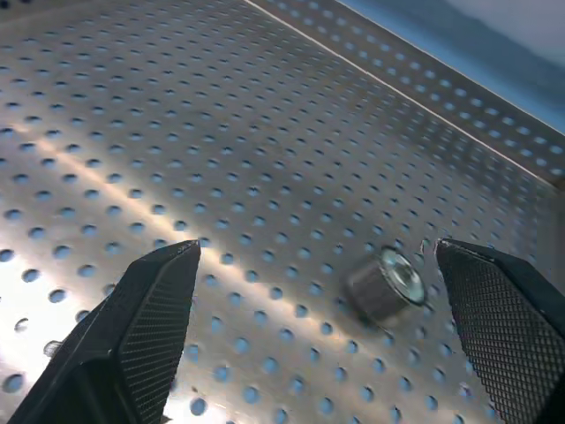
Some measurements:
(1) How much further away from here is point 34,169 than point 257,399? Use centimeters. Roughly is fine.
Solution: Around 4 cm
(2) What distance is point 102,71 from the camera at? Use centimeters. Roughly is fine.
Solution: Around 31 cm
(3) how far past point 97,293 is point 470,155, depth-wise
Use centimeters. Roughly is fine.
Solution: Around 21 cm
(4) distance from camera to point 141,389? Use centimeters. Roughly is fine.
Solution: Around 7 cm
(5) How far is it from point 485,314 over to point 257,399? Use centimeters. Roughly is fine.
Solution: Around 15 cm
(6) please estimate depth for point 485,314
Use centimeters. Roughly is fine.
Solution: Around 8 cm
